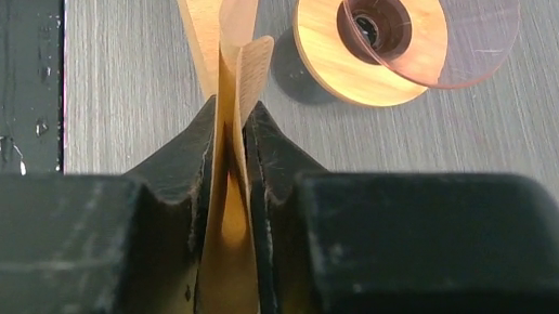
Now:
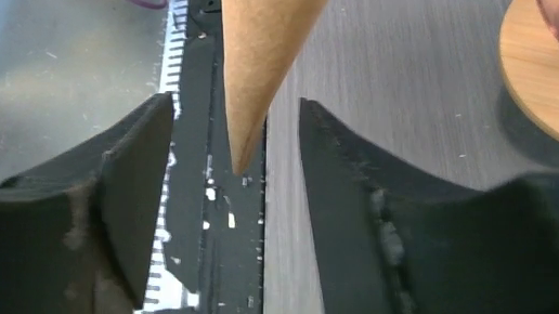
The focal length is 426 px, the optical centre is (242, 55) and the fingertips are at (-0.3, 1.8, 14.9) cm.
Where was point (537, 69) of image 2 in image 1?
[319, 37]
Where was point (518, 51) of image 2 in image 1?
[308, 21]
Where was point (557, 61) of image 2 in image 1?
[331, 31]
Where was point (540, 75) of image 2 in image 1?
[320, 41]
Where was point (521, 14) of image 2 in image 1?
out of view
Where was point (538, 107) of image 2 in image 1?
[318, 66]
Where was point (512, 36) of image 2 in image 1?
[306, 9]
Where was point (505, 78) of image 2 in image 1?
[297, 40]
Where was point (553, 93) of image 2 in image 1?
[327, 55]
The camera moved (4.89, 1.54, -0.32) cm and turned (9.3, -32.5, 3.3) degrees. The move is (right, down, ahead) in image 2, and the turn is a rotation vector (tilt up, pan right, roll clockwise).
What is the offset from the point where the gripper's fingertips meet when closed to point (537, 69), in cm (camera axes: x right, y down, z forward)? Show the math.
Same point in image 1: (319, 37)
Lens distortion: small
With the camera's turn undone = (319, 37) rotated by (-9.3, 32.5, -3.3) degrees = (639, 100)
Disparity in x = 639 − 537 = 102 px
Pixels from centre = 639 − 242 = 397 px
Depth = (focal length × move right − pixels from centre × move ahead) / disparity = (426 × 4.89 − 397 × (-0.32)) / 102 = (2083.14 − (-127.04)) / 102 = 2210.18 / 102 = 21.7 cm
Right of the camera ≈ 15.3 cm
Down from the camera ≈ 0.7 cm
Offset = (right, down, depth) − fingertips = (15.3, 0.7, 21.7) − (-0.3, 1.8, 14.9) = (15.6, -1.1, 6.8) cm
Between the fingers? no
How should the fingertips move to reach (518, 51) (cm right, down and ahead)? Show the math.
Same point in image 1: (308, 21)
Lens distortion: small
With the camera's turn undone = (308, 21) rotated by (-9.3, 32.5, -3.3) degrees = (616, 79)
Disparity in x = 616 − 518 = 98 px
Pixels from centre = 616 − 242 = 374 px
Depth = (focal length × move right − pixels from centre × move ahead) / disparity = (426 × 4.89 − 374 × (-0.32)) / 98 = (2083.14 − (-119.68)) / 98 = 2202.82 / 98 = 22.5 cm
Right of the camera ≈ 14.8 cm
Down from the camera ≈ -0.2 cm
Offset = (right, down, depth) − fingertips = (14.8, -0.2, 22.5) − (-0.3, 1.8, 14.9) = (15.1, -2.0, 7.6) cm
Between the fingers? no
